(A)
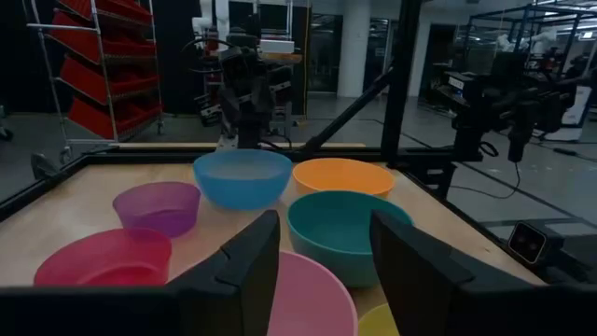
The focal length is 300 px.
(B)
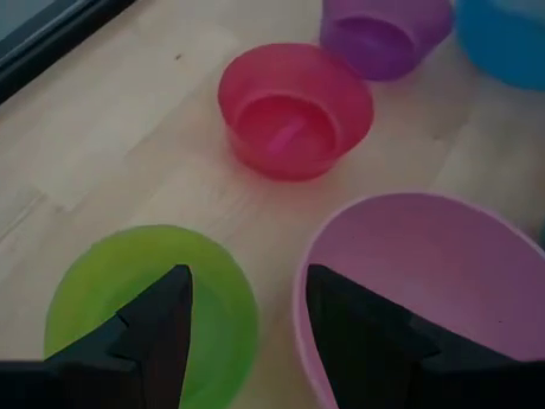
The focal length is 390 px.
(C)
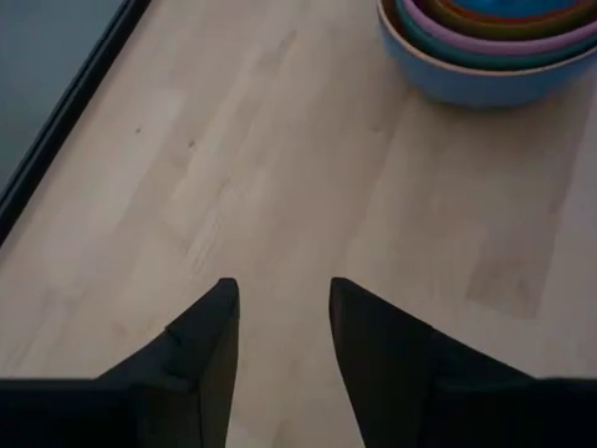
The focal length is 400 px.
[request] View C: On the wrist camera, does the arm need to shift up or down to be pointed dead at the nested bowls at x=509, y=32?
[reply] up
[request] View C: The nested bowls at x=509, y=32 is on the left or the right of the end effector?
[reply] right
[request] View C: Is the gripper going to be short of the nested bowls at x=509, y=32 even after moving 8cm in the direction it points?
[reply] yes
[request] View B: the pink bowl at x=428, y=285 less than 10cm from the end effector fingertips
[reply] no
